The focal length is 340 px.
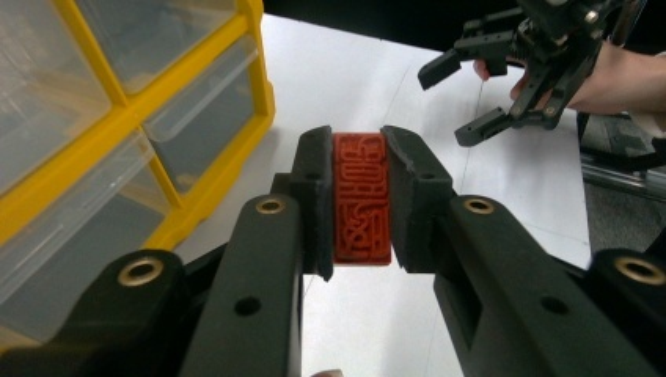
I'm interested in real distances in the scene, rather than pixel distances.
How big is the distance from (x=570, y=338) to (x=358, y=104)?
360 millimetres

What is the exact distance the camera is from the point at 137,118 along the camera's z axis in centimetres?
19.4

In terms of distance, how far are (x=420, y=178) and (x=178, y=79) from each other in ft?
0.623

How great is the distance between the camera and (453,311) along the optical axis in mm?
77

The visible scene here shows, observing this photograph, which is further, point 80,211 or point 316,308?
point 316,308

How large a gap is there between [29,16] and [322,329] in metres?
0.223

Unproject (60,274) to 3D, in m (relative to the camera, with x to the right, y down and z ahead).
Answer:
(-0.156, 0.049, 0.194)

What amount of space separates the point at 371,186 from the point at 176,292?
6.2cm

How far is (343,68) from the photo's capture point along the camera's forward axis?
434 millimetres

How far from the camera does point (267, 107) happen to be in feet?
1.062

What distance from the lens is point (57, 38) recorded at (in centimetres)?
15.0

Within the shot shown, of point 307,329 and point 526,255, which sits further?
point 307,329

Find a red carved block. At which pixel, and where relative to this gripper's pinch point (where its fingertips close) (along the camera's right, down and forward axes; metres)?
(362, 201), offset (0.004, 0.009, -0.004)

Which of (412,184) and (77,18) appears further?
(77,18)

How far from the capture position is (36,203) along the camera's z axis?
15.2cm

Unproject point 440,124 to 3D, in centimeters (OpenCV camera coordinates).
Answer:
(11.7, -7.0, 37.1)

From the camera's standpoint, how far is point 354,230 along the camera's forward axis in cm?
10.1

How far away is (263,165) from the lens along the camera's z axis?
32.2 cm
